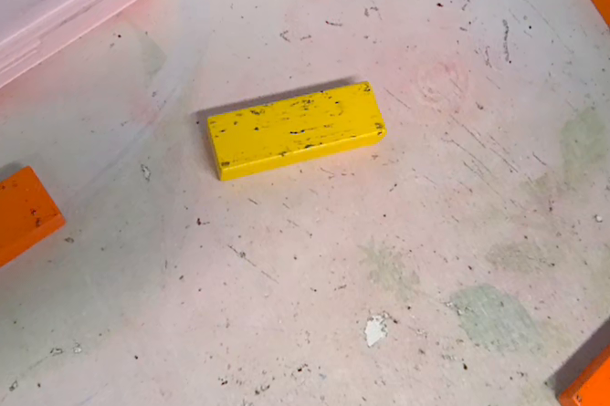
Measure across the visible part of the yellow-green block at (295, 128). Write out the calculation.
Actual size ≈ 8.7 cm
Edges: (213, 150), (378, 108)
Size in pixels = √((378 − 213)² + (150 − 108)²) = 170 px
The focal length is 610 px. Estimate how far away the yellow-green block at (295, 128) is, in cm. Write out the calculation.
Depth = focal length × actual size / size in pixels = 610 × 8.7 / 170 = 31.2 cm
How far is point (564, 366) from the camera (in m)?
0.309
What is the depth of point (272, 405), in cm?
28.0
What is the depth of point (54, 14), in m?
0.296
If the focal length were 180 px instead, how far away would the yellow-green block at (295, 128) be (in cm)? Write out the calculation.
Depth = focal length × actual size / size in pixels = 180 × 8.7 / 170 = 9.2 cm
